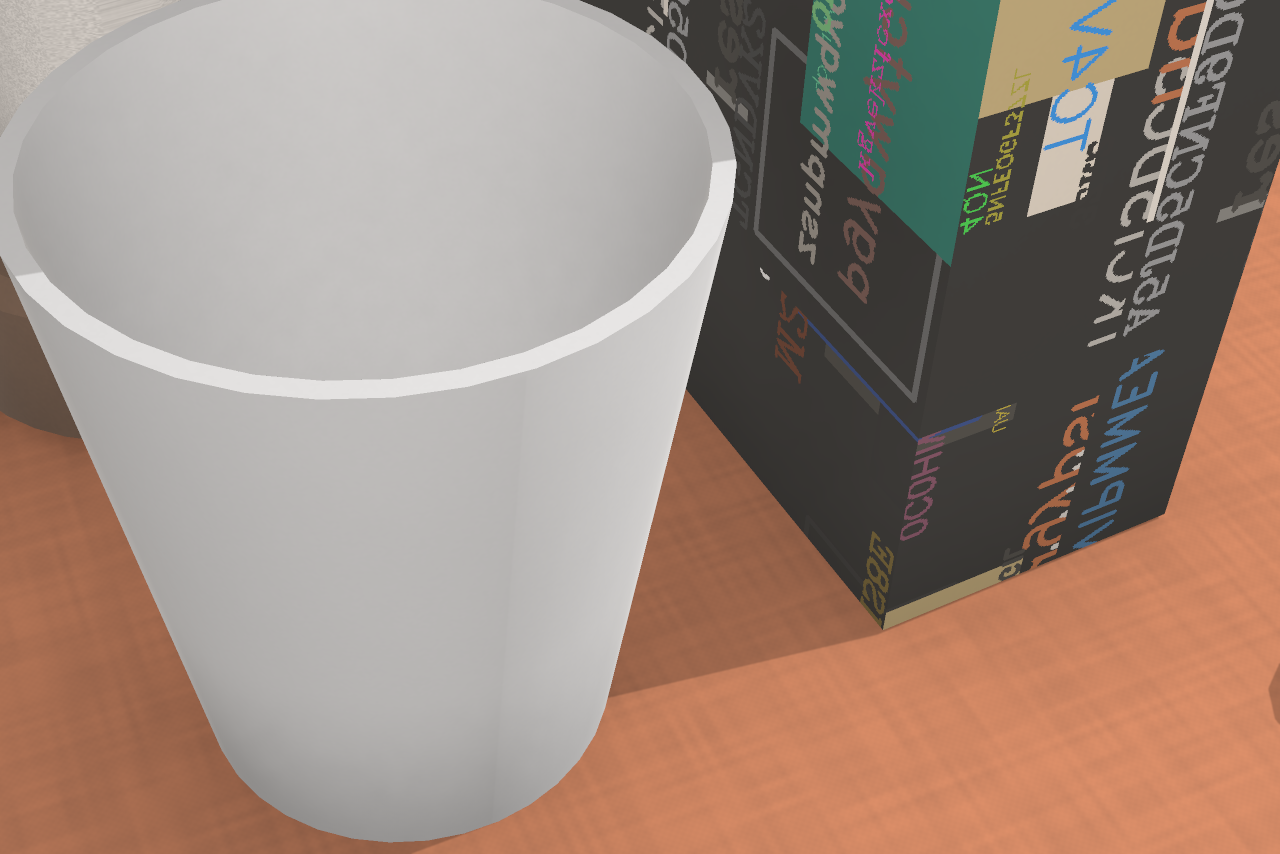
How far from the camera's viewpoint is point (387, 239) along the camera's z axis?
0.28 metres

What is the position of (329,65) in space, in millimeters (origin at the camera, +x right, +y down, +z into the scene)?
(-45, -52, 267)

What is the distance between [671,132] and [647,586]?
0.10 m

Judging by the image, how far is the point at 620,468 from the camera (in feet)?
0.76

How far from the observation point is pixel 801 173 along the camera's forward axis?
11.25 inches

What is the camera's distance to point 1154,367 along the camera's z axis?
11.75 inches

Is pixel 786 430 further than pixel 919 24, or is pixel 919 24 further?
pixel 786 430

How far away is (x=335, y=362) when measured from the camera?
0.30 meters

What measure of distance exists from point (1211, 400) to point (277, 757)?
0.19m

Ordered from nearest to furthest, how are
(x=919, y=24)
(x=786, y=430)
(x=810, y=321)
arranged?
(x=919, y=24) → (x=810, y=321) → (x=786, y=430)

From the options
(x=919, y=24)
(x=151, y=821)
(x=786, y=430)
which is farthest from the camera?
(x=786, y=430)

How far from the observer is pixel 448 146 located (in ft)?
0.91

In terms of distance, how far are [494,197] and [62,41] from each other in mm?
75

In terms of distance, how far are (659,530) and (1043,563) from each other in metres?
0.07

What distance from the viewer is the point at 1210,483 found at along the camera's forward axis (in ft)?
1.11

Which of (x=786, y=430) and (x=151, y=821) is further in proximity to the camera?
(x=786, y=430)

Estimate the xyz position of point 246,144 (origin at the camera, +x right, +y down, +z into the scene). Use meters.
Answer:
(-0.057, -0.041, 0.268)

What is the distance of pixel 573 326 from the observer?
283mm

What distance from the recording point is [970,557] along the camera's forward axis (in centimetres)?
30.8

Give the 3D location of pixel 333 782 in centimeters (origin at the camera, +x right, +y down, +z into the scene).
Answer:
(-4.4, 5.1, 26.4)

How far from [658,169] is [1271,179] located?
0.319ft

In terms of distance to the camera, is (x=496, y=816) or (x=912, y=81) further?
(x=496, y=816)

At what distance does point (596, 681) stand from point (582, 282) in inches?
2.33
